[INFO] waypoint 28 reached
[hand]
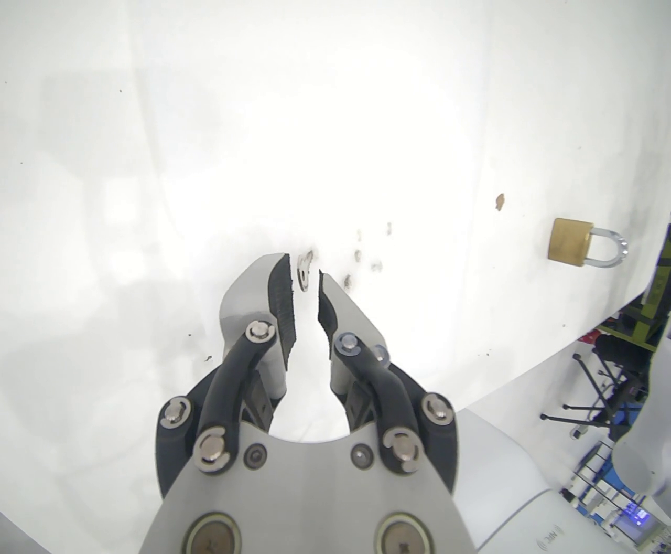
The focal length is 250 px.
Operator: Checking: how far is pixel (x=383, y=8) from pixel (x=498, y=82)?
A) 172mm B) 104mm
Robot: B) 104mm
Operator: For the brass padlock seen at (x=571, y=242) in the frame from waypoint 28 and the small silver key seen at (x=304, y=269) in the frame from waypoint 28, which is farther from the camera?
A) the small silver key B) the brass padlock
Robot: B) the brass padlock
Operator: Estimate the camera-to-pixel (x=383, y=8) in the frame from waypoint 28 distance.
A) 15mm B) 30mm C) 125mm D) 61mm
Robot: C) 125mm
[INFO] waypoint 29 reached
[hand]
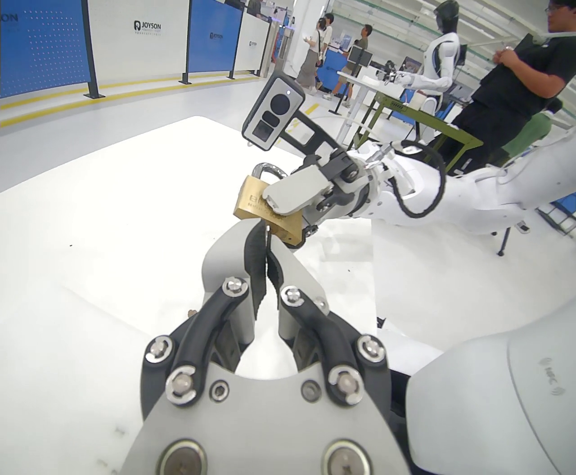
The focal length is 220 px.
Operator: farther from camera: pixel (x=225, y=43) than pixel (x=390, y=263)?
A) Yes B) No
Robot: A) Yes
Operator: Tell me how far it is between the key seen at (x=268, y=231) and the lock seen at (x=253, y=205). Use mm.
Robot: 18mm.
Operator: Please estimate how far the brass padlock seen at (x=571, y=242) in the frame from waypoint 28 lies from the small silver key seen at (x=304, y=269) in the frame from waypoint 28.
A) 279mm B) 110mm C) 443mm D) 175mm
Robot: A) 279mm
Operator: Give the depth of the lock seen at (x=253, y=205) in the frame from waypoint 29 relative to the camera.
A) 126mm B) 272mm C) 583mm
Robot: A) 126mm
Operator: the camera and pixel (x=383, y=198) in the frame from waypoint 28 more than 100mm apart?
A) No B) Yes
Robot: B) Yes
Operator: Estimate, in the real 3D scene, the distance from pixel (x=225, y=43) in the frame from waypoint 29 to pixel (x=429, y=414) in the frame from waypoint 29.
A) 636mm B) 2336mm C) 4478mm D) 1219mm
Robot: C) 4478mm
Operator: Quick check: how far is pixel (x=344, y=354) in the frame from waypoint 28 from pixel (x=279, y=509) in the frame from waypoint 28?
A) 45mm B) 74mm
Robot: A) 45mm
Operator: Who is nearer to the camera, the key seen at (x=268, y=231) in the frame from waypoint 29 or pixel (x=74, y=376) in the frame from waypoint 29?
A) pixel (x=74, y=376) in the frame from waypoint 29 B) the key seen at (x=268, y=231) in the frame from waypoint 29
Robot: B) the key seen at (x=268, y=231) in the frame from waypoint 29
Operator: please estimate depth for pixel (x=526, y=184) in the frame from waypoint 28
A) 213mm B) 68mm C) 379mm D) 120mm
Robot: A) 213mm
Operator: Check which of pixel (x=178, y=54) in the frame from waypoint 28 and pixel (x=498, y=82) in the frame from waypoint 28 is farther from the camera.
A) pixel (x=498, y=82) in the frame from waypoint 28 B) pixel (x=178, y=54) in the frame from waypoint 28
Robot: A) pixel (x=498, y=82) in the frame from waypoint 28
